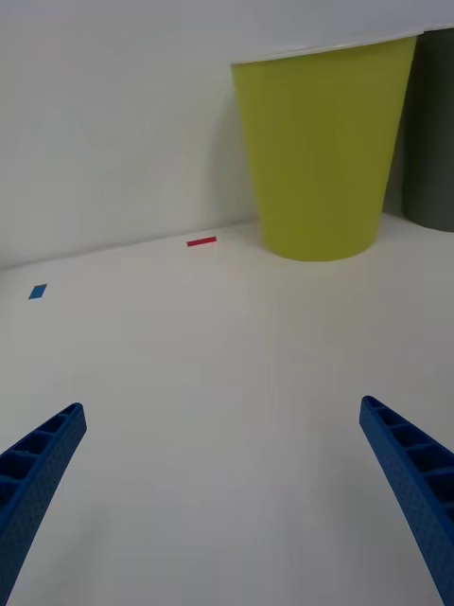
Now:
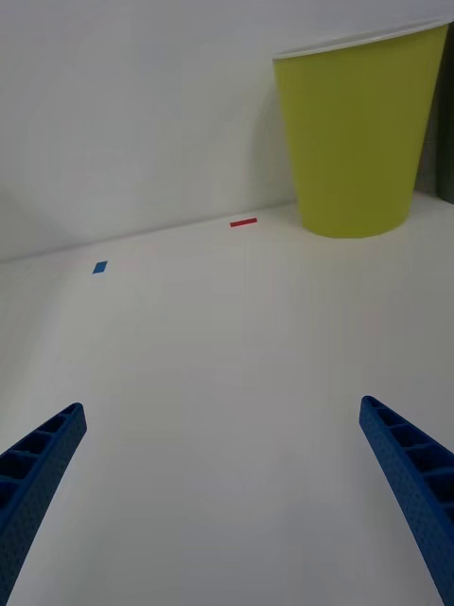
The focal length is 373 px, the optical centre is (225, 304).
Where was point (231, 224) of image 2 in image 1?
[188, 243]
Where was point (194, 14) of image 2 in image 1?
[144, 12]
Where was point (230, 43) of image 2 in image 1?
[185, 46]
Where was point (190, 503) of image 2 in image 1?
out of view
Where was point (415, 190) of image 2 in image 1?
[383, 211]
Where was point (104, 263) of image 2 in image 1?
[43, 287]
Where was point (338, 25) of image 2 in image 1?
[301, 34]
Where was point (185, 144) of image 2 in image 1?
[137, 155]
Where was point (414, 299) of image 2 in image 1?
[390, 334]
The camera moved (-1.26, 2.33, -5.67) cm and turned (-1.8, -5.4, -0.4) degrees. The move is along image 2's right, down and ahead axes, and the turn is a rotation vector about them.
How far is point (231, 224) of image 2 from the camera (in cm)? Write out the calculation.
Same point in image 1: (188, 243)
Lens distortion: small
With the camera's turn undone = (188, 243) rotated by (1.8, 5.4, 0.4) degrees = (224, 231)
Parallax in x = 224 - 231 = -7 px, too small to triangulate
Depth by eye ≈ 63.6 cm
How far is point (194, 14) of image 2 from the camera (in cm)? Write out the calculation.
Same point in image 1: (144, 12)
Lens distortion: too large to triangulate
Depth by eye ≈ 49.9 cm
